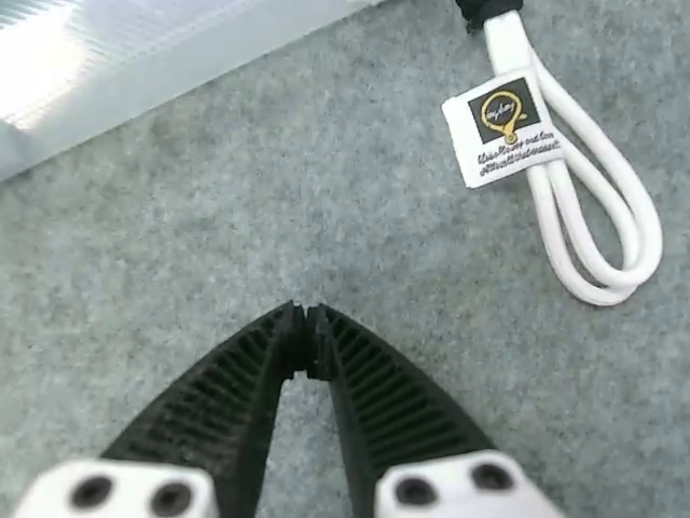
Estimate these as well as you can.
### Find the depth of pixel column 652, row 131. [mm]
Estimated at 158 mm.

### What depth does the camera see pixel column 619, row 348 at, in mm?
150 mm or so.

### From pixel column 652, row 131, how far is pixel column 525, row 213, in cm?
It comes to 4.9 cm.

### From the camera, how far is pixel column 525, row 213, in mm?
I'd estimate 157 mm.

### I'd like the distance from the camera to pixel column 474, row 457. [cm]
Depth: 8.1 cm.

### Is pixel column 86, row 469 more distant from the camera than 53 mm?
Yes

